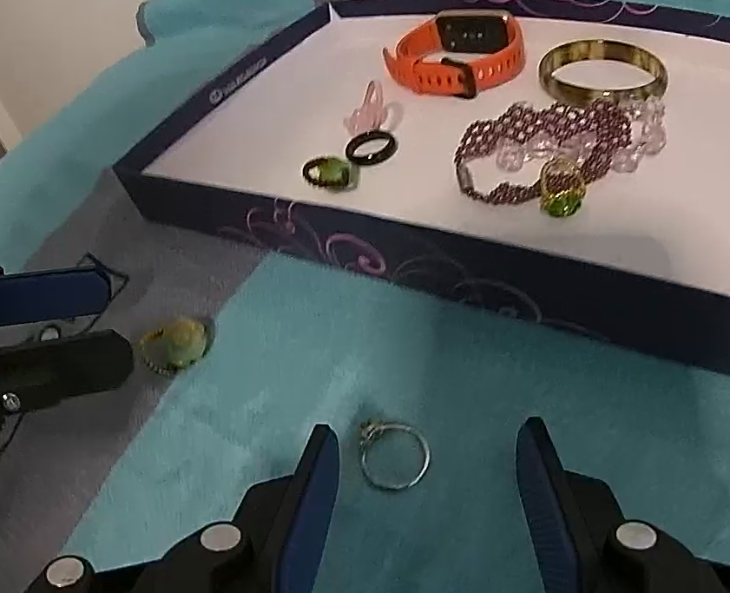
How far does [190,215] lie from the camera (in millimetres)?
216

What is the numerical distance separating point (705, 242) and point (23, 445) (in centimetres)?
26.0

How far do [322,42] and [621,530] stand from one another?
323 mm

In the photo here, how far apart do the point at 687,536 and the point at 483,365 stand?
0.235ft

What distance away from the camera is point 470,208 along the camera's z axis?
0.185 m

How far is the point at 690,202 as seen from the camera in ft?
0.519

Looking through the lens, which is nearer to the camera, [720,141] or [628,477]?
[628,477]

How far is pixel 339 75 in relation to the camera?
0.945ft

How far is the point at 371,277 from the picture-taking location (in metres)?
0.176

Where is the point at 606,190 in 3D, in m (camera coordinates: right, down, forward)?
(0.085, -0.038, 0.172)

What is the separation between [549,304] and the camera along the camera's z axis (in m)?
0.136

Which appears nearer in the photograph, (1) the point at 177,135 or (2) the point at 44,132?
(1) the point at 177,135

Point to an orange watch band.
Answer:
(455,56)

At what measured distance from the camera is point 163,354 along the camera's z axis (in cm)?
17.3

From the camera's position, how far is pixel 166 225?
0.784 ft

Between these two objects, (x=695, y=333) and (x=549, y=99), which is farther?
(x=549, y=99)

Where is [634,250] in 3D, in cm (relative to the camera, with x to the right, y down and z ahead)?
(8.5, -1.5, 15.3)

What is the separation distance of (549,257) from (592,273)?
0.011 m
